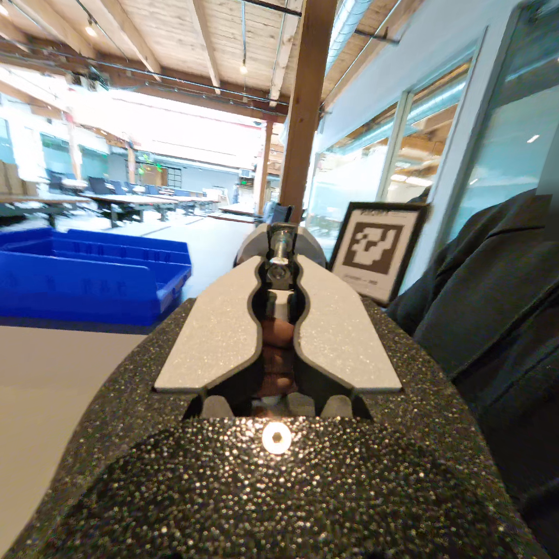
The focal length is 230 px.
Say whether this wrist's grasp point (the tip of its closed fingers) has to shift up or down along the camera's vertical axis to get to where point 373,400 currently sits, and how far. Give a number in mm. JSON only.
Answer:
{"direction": "down", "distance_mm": 41}

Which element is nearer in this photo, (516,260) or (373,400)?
(373,400)

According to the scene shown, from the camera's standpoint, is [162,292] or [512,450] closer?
[512,450]

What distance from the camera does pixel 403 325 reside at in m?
0.357

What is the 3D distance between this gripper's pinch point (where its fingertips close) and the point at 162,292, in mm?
300

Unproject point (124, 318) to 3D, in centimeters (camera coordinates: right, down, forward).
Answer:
(-24.4, 6.2, 36.9)

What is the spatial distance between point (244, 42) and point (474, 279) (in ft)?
17.576

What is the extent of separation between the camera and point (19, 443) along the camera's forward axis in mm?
192

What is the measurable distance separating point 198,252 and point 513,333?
93.0 cm

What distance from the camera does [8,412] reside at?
21.5cm

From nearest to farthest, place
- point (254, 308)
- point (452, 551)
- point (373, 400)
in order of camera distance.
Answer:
point (452, 551)
point (373, 400)
point (254, 308)

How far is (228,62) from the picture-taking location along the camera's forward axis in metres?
4.447

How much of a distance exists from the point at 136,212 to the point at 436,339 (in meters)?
5.118

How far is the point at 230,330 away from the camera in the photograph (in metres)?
0.081

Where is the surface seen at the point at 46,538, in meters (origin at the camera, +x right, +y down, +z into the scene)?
(-0.040, 0.044, 0.040)

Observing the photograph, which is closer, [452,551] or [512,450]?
[452,551]

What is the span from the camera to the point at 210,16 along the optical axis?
3.397 meters

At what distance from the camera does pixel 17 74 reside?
4547 millimetres

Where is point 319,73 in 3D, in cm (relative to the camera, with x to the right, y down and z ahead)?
(24.7, -128.2, 145.7)

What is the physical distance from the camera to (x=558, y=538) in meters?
0.112

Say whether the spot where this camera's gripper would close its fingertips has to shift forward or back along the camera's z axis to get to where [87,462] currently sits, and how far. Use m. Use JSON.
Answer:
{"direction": "back", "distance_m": 0.095}

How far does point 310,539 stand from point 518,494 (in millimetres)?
170

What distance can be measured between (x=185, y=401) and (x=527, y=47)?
2.651 m

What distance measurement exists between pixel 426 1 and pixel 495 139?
1896 mm

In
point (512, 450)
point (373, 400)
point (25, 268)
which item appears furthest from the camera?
point (25, 268)

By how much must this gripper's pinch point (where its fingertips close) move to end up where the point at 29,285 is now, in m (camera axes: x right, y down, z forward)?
(-0.352, 0.018, 0.186)

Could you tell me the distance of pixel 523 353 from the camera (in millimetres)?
160
